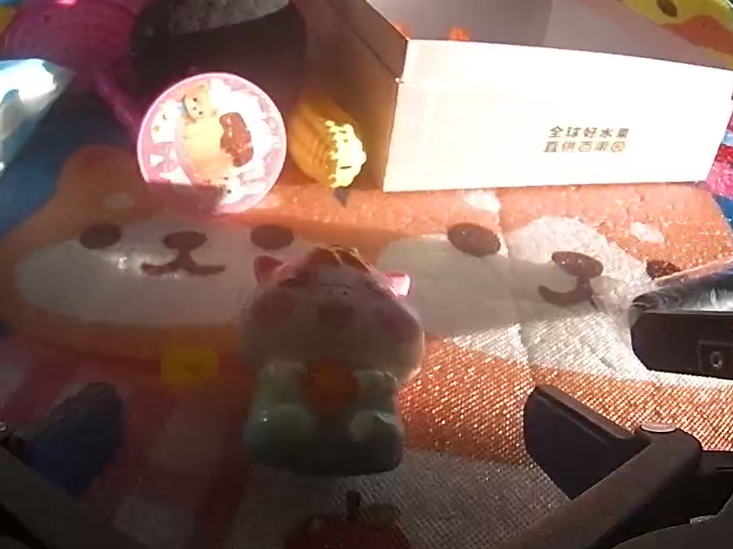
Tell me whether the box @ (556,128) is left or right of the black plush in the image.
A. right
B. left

A. right

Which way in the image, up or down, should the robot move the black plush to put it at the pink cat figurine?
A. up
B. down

B. down

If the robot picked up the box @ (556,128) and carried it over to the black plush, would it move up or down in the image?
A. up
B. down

A. up

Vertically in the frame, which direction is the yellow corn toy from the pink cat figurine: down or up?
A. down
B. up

B. up

